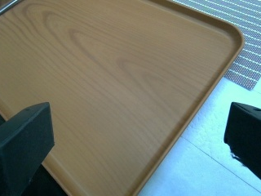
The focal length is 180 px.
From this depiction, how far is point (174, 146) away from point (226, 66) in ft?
0.347

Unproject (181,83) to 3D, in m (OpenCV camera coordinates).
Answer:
(0.058, -0.016, 0.206)

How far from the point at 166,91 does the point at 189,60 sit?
0.176ft

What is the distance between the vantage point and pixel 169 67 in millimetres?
218

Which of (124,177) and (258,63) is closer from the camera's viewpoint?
(124,177)

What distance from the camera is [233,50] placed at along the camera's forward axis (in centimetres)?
22.0

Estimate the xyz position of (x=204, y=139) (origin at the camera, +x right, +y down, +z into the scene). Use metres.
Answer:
(0.073, 0.041, 0.178)

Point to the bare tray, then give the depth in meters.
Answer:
(112, 82), 0.215 meters

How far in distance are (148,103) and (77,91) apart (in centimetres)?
8.6

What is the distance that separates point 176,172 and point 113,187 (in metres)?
0.059

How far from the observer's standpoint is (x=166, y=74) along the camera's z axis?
214 millimetres

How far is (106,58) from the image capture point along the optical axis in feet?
0.765

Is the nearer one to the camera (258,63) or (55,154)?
(55,154)

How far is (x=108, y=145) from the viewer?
178 mm

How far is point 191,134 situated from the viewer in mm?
181

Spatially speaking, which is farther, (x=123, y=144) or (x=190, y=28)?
(x=190, y=28)

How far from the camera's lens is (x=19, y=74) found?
232 mm

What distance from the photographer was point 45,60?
9.43 inches
